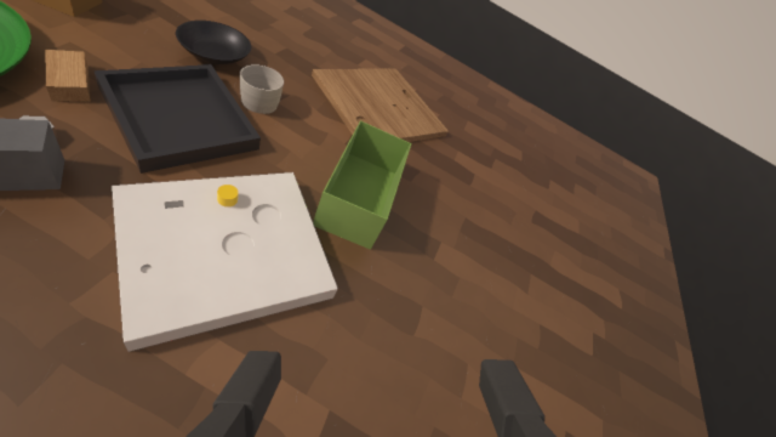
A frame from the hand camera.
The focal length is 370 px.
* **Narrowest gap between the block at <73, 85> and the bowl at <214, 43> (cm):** 12
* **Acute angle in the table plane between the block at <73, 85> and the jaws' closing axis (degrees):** 62
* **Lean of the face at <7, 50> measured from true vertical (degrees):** 70
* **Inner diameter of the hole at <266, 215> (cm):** 3
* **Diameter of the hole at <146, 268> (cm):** 1
